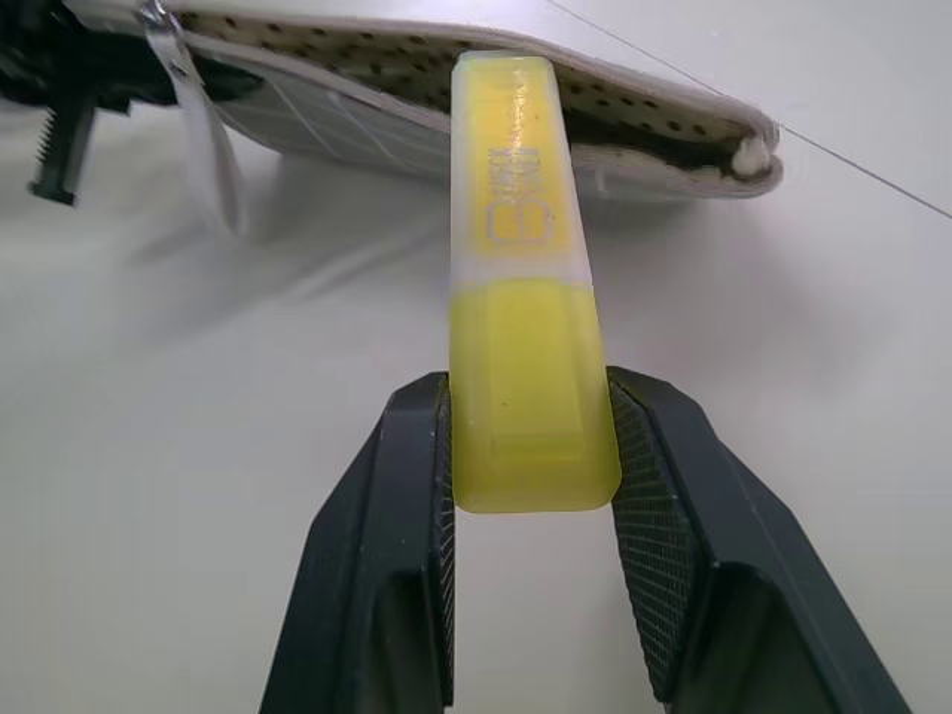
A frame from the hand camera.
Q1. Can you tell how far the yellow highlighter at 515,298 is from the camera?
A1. 3.8 in

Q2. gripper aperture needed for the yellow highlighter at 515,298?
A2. 0.9 in

